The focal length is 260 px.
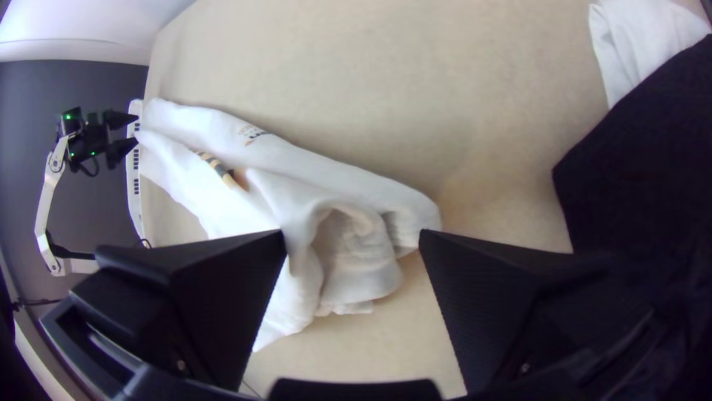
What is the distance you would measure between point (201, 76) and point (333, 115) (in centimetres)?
27.1

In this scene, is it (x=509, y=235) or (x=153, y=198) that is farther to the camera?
(x=153, y=198)

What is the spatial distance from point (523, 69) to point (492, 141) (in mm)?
50

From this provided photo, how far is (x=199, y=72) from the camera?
0.320 meters

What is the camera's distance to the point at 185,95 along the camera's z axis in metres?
0.353

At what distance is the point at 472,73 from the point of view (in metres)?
0.137

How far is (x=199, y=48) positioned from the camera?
0.325 meters

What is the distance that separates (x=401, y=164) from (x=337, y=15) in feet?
0.441

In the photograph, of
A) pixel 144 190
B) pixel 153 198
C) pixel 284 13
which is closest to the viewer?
pixel 284 13

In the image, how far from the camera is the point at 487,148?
0.449 feet

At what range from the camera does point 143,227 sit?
672 mm

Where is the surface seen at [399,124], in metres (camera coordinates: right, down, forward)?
(0.028, -0.030, 0.165)

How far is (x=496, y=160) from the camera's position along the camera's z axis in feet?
0.441

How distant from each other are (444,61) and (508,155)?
2.79 inches

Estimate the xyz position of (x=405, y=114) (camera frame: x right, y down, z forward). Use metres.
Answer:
(0.032, -0.036, 0.163)

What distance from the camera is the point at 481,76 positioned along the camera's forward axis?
0.135 metres

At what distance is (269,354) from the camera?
281 mm

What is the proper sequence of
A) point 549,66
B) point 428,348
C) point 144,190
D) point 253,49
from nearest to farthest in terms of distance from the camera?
point 549,66
point 428,348
point 253,49
point 144,190

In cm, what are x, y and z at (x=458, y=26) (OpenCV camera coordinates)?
(6.7, -9.4, 13.8)

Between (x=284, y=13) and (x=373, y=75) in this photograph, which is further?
(x=284, y=13)

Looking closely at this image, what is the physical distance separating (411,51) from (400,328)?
20.7 centimetres

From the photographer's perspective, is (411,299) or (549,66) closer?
(549,66)

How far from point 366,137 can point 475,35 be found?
4.09 inches
